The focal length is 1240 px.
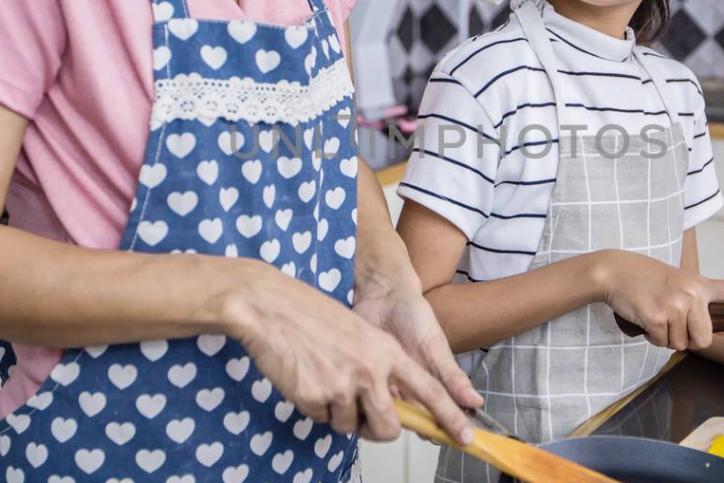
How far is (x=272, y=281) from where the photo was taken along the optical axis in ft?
2.58

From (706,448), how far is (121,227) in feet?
1.55

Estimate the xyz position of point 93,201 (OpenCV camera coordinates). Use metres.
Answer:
(-0.19, -0.03, 0.89)

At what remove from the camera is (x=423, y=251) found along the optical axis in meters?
1.15

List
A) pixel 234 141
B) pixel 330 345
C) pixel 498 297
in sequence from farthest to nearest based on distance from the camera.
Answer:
pixel 498 297 → pixel 234 141 → pixel 330 345

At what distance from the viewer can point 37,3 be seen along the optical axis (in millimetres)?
819

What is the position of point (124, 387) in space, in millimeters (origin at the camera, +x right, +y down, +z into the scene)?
(-167, 103, 902)

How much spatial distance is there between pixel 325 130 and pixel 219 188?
0.41 ft

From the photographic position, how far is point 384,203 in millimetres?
1103

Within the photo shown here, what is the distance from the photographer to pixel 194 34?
0.87m

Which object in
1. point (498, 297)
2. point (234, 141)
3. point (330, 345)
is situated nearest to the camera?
point (330, 345)

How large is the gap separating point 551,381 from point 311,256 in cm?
34

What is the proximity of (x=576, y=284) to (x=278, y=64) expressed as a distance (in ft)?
1.07

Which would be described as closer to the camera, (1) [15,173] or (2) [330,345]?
(2) [330,345]

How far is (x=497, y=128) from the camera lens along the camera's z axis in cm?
117

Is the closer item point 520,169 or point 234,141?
point 234,141

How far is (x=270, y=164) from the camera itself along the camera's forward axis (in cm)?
92

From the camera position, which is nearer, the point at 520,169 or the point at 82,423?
the point at 82,423

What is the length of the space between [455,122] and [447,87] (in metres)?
0.04

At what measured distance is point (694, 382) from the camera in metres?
1.11

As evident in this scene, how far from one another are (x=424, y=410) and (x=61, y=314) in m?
0.24

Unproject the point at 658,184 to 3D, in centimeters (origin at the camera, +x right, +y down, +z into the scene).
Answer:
(30, -6, 125)

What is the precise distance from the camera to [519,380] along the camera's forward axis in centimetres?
121
